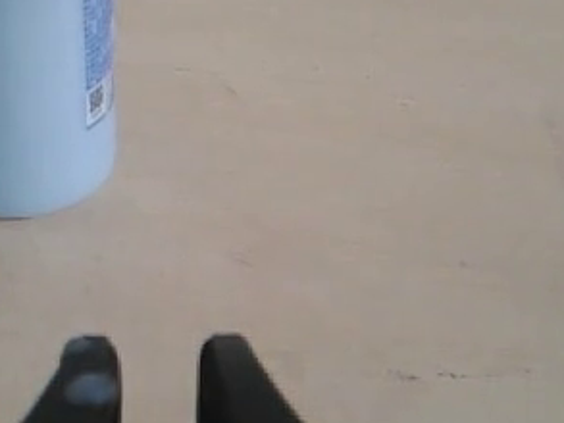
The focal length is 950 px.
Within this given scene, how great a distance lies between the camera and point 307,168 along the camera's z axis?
1.456 feet

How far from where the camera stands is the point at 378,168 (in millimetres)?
449

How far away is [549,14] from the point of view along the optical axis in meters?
0.586

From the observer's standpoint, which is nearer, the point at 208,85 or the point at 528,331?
the point at 528,331

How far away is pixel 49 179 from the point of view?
38.3cm

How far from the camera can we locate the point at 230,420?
96mm

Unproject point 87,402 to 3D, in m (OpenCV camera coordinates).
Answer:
(-0.020, 0.020, 0.098)

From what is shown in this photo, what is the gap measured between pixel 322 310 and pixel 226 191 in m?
0.080

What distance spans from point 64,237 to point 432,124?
196 millimetres

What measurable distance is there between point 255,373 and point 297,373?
0.242 m

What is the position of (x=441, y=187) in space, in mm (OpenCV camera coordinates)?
(72, -11, 442)

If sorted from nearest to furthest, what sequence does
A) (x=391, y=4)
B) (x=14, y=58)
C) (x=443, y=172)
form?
(x=14, y=58)
(x=443, y=172)
(x=391, y=4)

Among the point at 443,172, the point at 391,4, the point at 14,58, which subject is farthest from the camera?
the point at 391,4

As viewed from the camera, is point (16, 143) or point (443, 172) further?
point (443, 172)

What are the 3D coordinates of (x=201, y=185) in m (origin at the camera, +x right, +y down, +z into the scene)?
(-0.036, -0.012, 0.426)

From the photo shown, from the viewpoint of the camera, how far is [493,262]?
15.96 inches

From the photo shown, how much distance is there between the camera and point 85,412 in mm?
96

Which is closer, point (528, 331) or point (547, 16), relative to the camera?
point (528, 331)

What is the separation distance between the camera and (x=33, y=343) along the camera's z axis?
34.4 cm

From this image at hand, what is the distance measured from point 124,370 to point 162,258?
6.1 centimetres

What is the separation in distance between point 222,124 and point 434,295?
140 millimetres

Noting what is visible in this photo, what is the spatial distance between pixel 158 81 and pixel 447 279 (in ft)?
0.617

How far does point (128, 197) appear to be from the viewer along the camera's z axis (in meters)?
0.415
